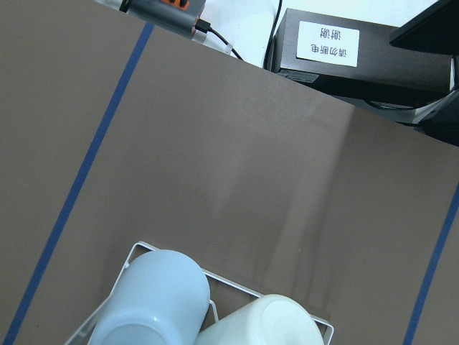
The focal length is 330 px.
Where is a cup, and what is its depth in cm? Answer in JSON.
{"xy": [156, 305], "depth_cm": 20.0}
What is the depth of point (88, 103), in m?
0.360
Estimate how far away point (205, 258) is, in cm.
35.6
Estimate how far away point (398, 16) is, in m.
0.508
